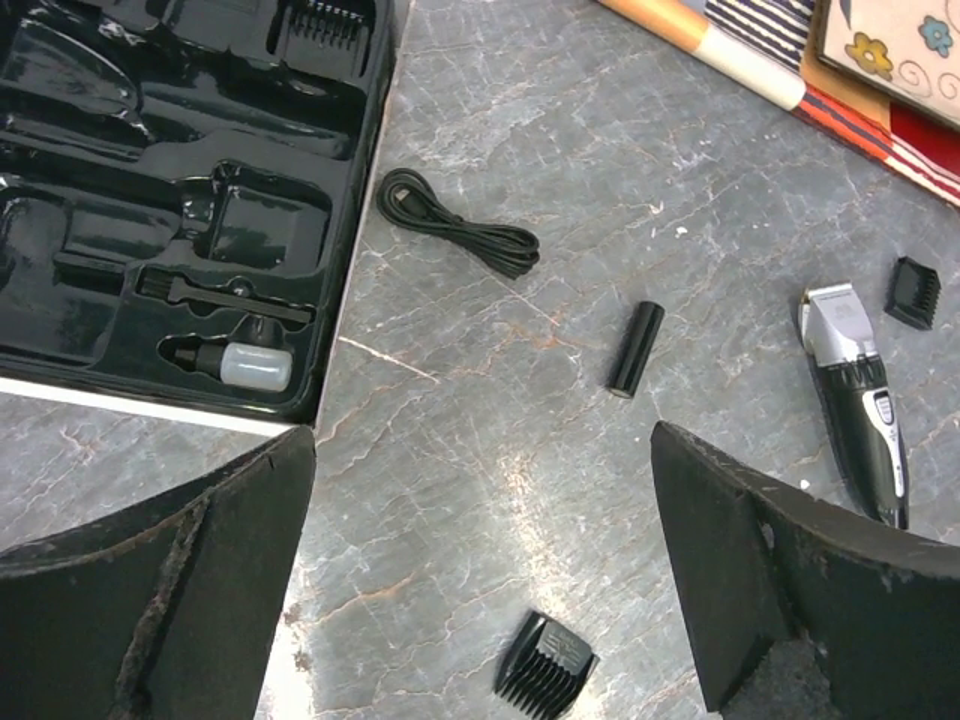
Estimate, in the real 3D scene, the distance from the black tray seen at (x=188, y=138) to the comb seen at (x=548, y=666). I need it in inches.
Best guess: 14.1 in.
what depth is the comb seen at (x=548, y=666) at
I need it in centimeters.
Roughly 34.4 cm.
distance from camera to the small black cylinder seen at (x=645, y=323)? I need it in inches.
Depth: 15.4 in.
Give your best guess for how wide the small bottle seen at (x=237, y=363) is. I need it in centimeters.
The small bottle seen at (x=237, y=363): about 2.0 cm.
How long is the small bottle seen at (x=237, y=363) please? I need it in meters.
That's around 0.055 m.
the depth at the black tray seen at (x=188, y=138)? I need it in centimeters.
30.8 cm or so.
